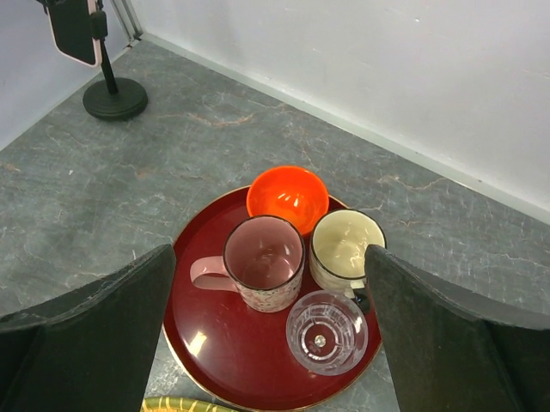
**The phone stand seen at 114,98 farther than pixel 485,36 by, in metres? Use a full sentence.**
The distance from the camera to the phone stand seen at 114,98 exceeds that to pixel 485,36 by 0.228 m.

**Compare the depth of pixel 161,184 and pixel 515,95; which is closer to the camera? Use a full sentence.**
Of pixel 161,184 and pixel 515,95, the camera is closer to pixel 515,95.

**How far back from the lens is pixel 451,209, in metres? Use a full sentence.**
Measured from the camera, pixel 451,209 is 0.507 m away.

